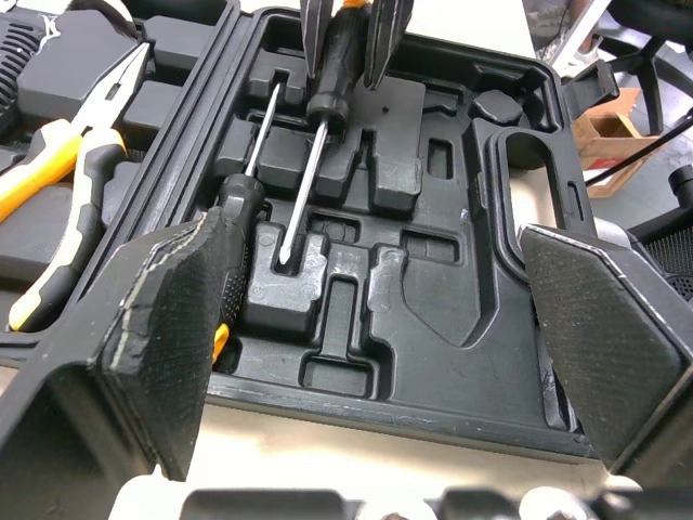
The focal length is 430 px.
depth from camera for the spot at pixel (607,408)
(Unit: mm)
It's roughly 70mm from the lens.
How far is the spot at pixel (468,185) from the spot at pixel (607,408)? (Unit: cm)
Just about 17.3cm.
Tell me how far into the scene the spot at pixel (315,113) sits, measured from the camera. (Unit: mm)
About 208mm.
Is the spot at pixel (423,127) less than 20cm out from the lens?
No.
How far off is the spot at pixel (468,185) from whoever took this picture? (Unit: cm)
22.9cm from the camera.
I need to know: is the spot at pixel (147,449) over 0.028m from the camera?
Yes.
